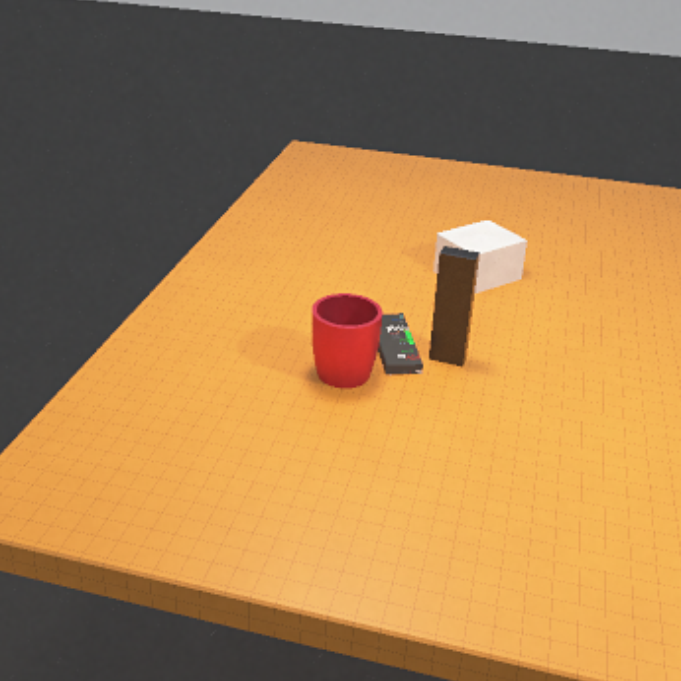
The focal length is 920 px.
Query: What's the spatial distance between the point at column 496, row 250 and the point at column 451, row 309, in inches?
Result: 6.6 inches
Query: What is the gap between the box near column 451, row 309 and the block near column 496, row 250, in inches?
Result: 5.0 inches
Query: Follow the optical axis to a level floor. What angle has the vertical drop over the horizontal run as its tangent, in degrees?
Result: 31°
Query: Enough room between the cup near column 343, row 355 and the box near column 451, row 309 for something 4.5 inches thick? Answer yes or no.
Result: No
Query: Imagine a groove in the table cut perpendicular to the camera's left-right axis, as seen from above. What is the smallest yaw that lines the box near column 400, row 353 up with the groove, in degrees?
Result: 9°
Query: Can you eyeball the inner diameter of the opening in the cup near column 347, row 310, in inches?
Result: 2.1 inches
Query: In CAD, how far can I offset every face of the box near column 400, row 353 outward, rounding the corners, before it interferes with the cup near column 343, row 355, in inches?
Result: 0.4 inches
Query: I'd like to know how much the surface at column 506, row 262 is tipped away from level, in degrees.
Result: 90°
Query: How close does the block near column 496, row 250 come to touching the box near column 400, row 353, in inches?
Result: 3.9 inches
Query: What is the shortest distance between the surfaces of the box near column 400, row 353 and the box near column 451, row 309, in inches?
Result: 0.4 inches
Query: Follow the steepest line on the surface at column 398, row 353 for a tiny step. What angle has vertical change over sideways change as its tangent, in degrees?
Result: 0°
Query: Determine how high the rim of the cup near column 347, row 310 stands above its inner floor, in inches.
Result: 2.4 inches
